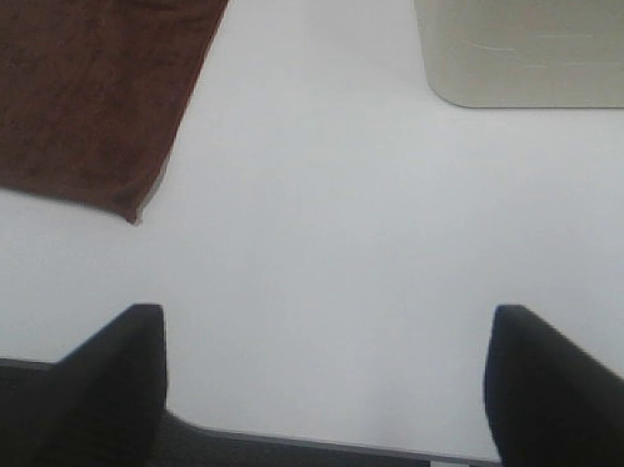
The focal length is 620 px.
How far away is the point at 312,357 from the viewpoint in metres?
0.34

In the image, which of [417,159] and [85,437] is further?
[417,159]

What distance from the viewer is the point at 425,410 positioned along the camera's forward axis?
12.84 inches

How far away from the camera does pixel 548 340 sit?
103mm

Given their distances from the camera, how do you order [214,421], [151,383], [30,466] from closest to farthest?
[30,466]
[151,383]
[214,421]

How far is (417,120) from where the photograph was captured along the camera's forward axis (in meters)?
0.44

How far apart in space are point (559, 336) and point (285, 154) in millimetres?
331

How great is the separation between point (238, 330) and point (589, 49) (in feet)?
0.88

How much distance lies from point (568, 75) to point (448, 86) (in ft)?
0.25

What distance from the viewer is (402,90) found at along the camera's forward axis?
0.45 meters

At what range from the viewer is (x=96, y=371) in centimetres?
9.2

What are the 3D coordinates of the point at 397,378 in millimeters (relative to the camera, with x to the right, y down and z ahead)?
(45, 76, 335)

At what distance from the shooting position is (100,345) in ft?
0.33

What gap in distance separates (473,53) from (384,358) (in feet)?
0.63

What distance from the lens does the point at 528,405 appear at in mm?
103

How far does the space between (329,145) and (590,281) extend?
0.18 metres

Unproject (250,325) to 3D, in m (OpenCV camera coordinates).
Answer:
(-0.034, 0.051, 0.353)

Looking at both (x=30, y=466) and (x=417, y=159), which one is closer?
(x=30, y=466)

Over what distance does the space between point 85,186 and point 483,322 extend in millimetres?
259

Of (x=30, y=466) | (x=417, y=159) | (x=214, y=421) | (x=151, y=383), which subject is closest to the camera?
(x=30, y=466)

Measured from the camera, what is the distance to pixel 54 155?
0.42 meters

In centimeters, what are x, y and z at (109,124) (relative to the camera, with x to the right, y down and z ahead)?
(-13.9, -7.6, 43.1)
